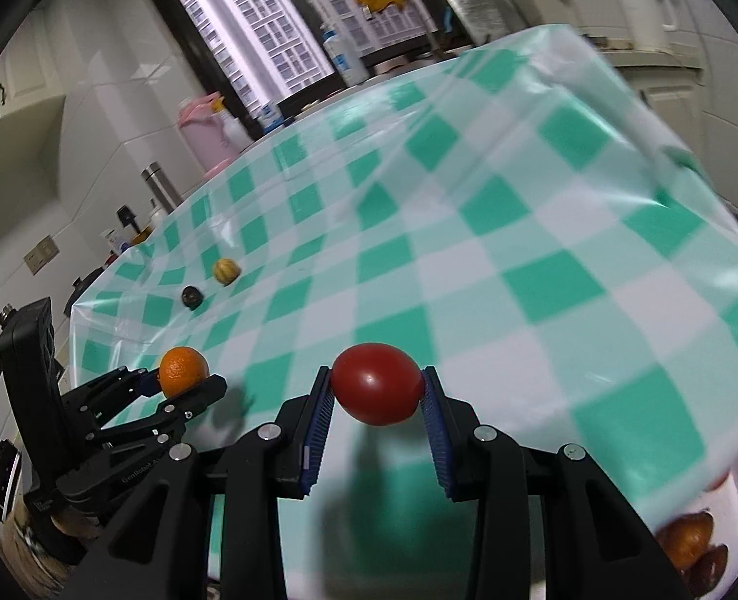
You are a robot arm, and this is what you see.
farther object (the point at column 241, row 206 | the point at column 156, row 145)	point at column 156, row 145
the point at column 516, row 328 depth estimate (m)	0.157
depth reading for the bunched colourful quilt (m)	not in frame
